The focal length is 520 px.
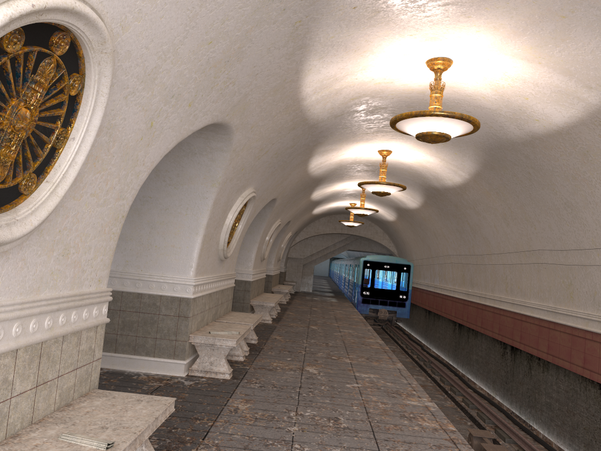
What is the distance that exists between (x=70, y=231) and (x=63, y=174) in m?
0.54

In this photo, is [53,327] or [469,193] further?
[469,193]

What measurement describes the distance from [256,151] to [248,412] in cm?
327

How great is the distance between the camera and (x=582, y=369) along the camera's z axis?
303 inches

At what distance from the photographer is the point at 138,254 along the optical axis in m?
6.63

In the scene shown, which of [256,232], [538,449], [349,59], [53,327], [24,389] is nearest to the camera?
[24,389]

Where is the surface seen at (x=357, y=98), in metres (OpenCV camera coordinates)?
(0.77, -1.74, 7.12)

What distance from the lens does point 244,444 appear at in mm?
4356

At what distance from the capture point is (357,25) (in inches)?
190

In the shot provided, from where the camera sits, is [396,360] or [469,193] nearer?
[396,360]

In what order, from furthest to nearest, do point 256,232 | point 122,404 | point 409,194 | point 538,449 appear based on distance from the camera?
point 409,194
point 256,232
point 538,449
point 122,404

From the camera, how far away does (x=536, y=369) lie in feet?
31.1

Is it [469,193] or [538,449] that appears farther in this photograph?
[469,193]

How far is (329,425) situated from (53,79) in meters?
4.03

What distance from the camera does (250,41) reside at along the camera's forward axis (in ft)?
13.3

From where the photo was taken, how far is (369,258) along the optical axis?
828 inches

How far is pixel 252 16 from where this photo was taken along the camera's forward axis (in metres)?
3.72

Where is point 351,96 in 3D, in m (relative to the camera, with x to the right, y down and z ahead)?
(0.68, -1.72, 6.93)

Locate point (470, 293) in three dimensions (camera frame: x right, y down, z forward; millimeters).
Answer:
(4395, 1762, 13416)

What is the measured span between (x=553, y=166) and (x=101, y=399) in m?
6.51

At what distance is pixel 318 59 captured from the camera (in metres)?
5.27

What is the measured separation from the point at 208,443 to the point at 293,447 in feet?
2.32

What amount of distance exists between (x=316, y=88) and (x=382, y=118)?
101 inches
